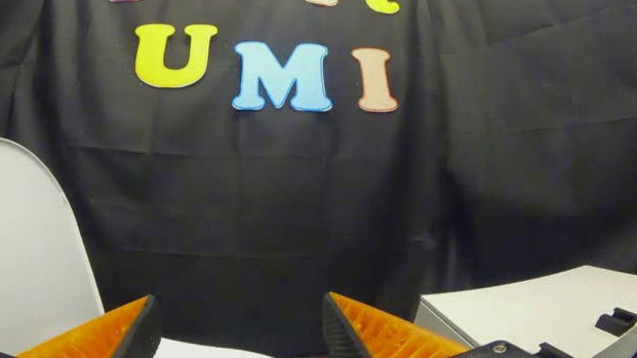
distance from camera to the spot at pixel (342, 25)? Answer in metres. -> Depth: 1.200 m.
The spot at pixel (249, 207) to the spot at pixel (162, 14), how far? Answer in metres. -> approx 0.906 m
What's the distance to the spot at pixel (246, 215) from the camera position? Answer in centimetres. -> The camera is 111.6 cm from the spot at pixel (246, 215).
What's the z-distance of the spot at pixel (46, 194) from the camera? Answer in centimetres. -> Looks like 43.5 cm.
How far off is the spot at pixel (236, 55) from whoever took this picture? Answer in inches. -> About 43.4 in.
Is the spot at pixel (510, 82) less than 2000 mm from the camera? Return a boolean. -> true
